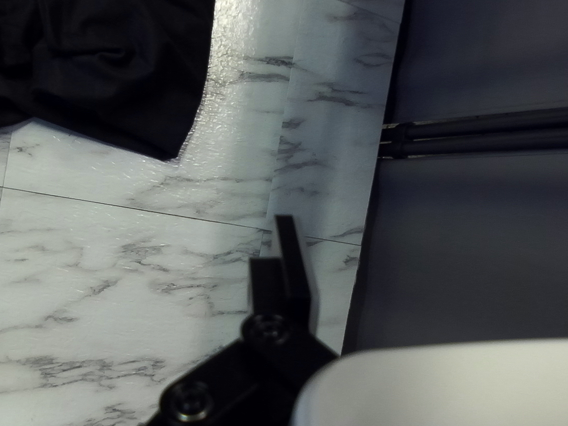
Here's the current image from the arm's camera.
Q: From the camera, how far is point (x=209, y=364)? (Unit: metres) Format: JSON
A: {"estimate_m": 0.100}
Q: depth from camera for point (x=71, y=20)
(Unit: metres) Format: JSON
A: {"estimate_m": 0.485}
Q: What's the depth to point (x=136, y=174)? (Unit: metres) Format: JSON
A: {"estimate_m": 0.573}
